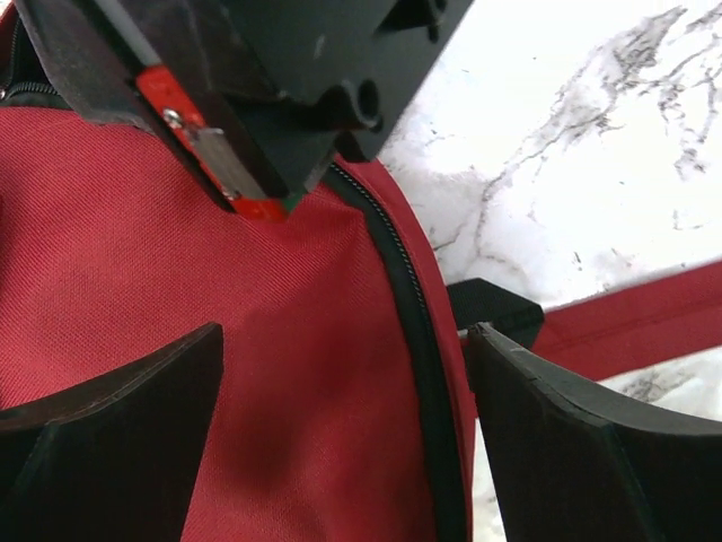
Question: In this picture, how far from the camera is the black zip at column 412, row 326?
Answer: 157 millimetres.

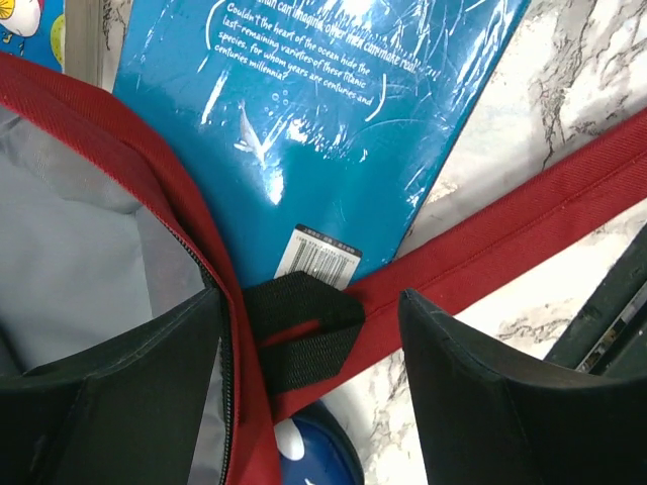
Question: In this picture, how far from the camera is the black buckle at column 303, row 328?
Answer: 196 millimetres.

